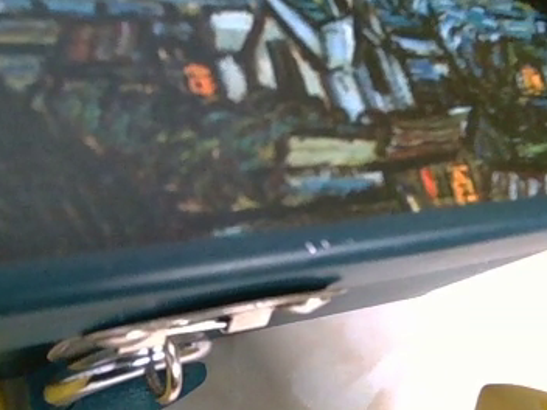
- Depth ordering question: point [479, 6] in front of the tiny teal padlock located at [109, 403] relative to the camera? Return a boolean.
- True
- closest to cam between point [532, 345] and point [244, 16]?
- Point [244, 16].
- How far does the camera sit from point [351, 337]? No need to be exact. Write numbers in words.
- One hundred twenty-nine millimetres.
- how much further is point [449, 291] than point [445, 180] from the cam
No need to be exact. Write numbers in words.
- Ninety-three millimetres.
